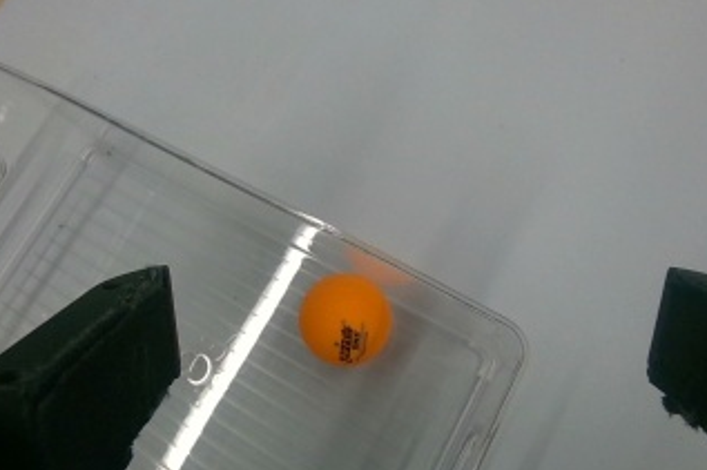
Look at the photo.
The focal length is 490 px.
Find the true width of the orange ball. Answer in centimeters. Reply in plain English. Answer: I'd say 3.8 cm.
